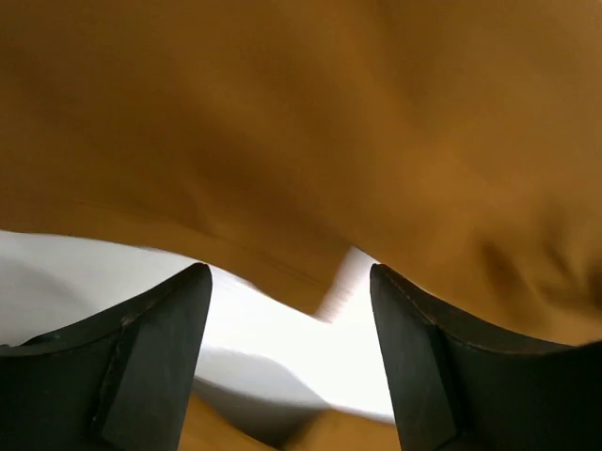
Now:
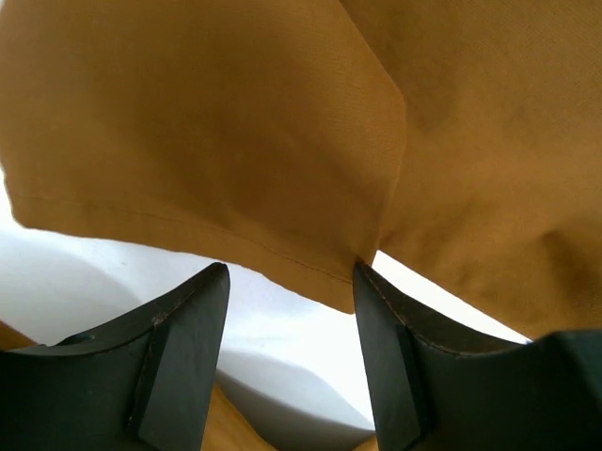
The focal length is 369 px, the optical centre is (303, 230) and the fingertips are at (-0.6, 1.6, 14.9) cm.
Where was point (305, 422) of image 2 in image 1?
[263, 409]
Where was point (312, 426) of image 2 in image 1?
[271, 411]
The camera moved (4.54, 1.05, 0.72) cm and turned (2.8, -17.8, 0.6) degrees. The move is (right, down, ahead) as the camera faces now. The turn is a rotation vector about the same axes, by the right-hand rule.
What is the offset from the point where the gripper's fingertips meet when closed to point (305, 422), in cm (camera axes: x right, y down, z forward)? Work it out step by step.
Match in image 1: (263, 409)
Lens distortion: small
Corrected for the turn = (263, 409) rotated by (-2.8, 17.8, -0.6) degrees = (381, 435)
Shift in x = 381 - 305 = 76 px
Pixels from centre = 381 - 303 = 78 px
Depth = (focal length × move right - pixels from centre × move ahead) / shift = (369 × 4.54 - 78 × 0.72) / 76 = (1675.26 - 56.16) / 76 = 1619.1 / 76 = 21.3 cm
Right of the camera = (x - centre x) × depth / focal length = (305 - 303) × 21.3 / 369 = 0.1 cm
Down from the camera = (y - centre y) × depth / focal length = (422 - 230) × 21.3 / 369 = 11.1 cm
From the fingertips = (right, down, depth) - fingertips = (0.1, 11.1, 21.3) - (-0.6, 1.6, 14.9) = (0.7, 9.5, 6.4) cm
If I closed now, would that point be between the fingertips? no
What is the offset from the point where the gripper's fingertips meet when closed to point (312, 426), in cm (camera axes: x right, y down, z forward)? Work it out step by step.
Match in image 1: (271, 411)
Lens distortion: small
Corrected for the turn = (271, 411) rotated by (-2.8, 17.8, -0.6) degrees = (390, 438)
Shift in x = 390 - 312 = 78 px
Pixels from centre = 390 - 303 = 87 px
Depth = (focal length × move right - pixels from centre × move ahead) / shift = (369 × 4.54 - 87 × 0.72) / 78 = (1675.26 - 62.64) / 78 = 1612.62 / 78 = 20.7 cm
Right of the camera = (x - centre x) × depth / focal length = (312 - 303) × 20.7 / 369 = 0.5 cm
Down from the camera = (y - centre y) × depth / focal length = (426 - 230) × 20.7 / 369 = 11.0 cm
From the fingertips = (right, down, depth) - fingertips = (0.5, 11.0, 20.7) - (-0.6, 1.6, 14.9) = (1.1, 9.4, 5.8) cm
If I closed now, would that point be between the fingertips? no
